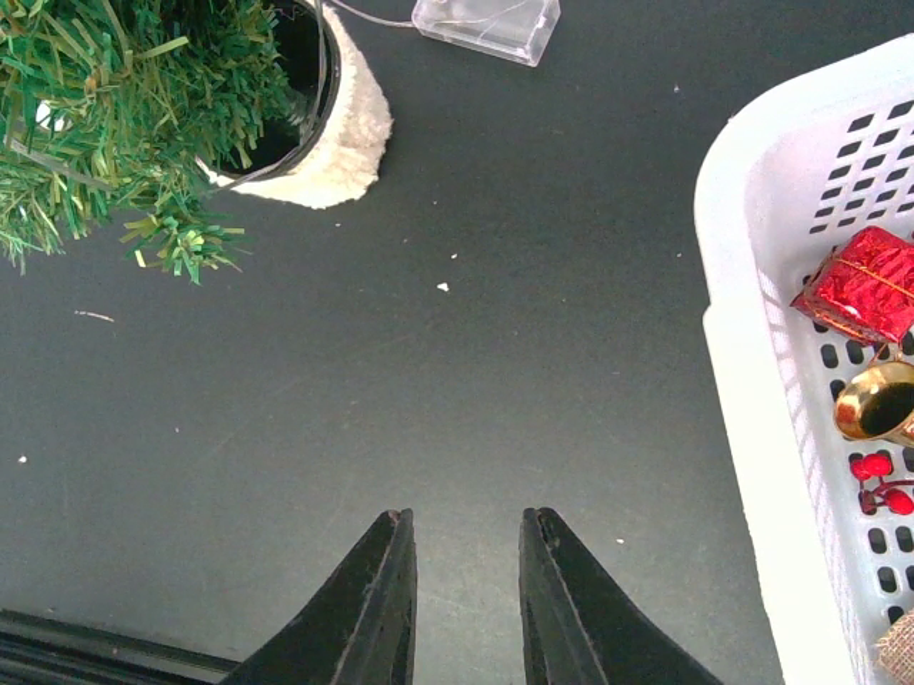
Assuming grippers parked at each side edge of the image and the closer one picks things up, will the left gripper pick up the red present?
no
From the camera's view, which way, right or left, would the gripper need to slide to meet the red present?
right
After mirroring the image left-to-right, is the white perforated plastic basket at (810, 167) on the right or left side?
left
